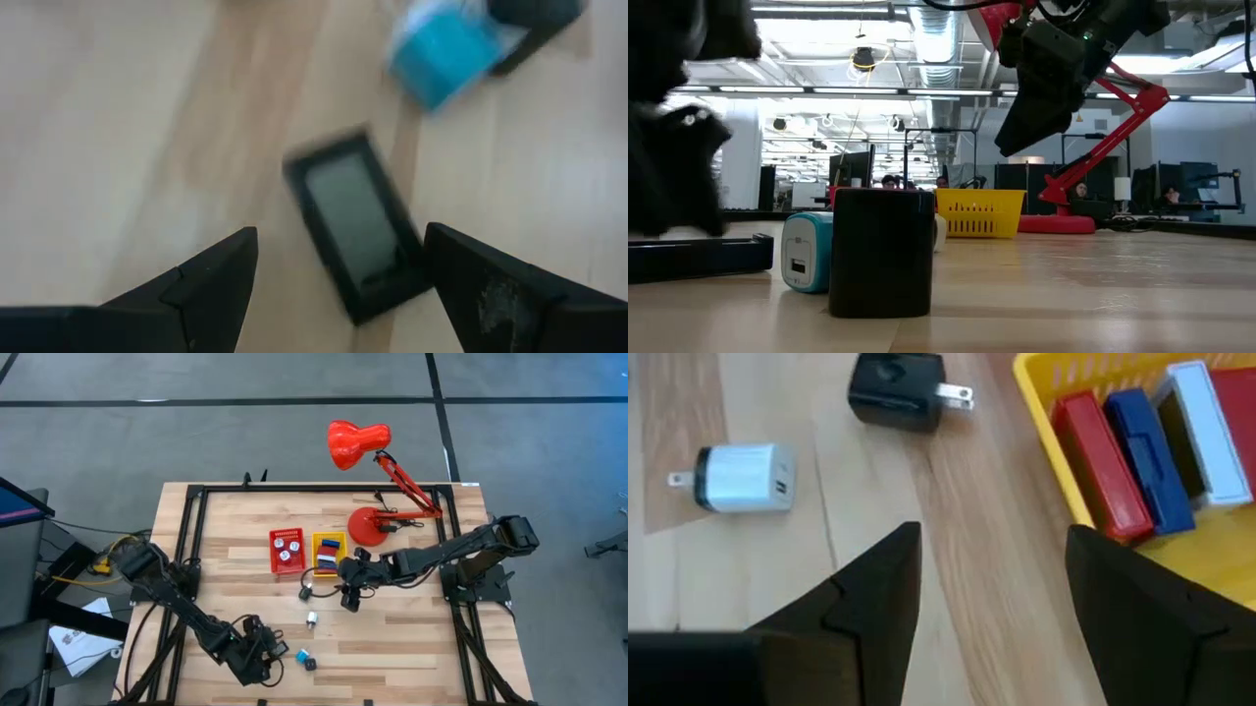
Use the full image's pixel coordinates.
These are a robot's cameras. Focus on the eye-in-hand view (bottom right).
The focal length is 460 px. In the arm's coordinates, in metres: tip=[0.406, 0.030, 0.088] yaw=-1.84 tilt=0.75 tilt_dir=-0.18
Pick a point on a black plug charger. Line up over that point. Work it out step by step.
Black plug charger: at (897, 387)
Going straight down, the gripper lands at: (996, 591)
Gap right in the image ≈ -0.041 m
Gap up in the image ≈ 0.084 m
Image right, in the arm's axes = (cos(yaw), sin(yaw)) = (cos(-1.84), sin(-1.84)) = (-0.266, -0.964)
Image up, in the arm's axes = (-sin(yaw), cos(yaw)) = (0.964, -0.266)
Move = gap right * image right + gap up * image up = -0.041 * (-0.266, -0.964) + 0.084 * (0.964, -0.266) = (0.092, 0.017) m
New position = tip + move = (0.406, 0.030) + (0.092, 0.017) = (0.498, 0.047) m
Length of the move = sqrt(0.092^2 + 0.017^2) = 0.094 m
Lined up before moving (within 0.02 m)? 0.094 >= 0.02, so no
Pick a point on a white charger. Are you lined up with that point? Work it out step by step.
White charger: at (744, 476)
Going straight down, the gripper lands at: (996, 591)
Gap right in the image ≈ -0.107 m
Gap up in the image ≈ 0.045 m
Image right, in the arm's axes = (cos(yaw), sin(yaw)) = (cos(-1.84), sin(-1.84)) = (-0.266, -0.964)
Image up, in the arm's axes = (-sin(yaw), cos(yaw)) = (0.964, -0.266)
Move = gap right * image right + gap up * image up = -0.107 * (-0.266, -0.964) + 0.045 * (0.964, -0.266) = (0.072, 0.091) m
New position = tip + move = (0.406, 0.030) + (0.072, 0.091) = (0.478, 0.121) m
Length of the move = sqrt(0.072^2 + 0.091^2) = 0.116 m
Lined up (within 0.02 m)? 0.116 >= 0.02, so no
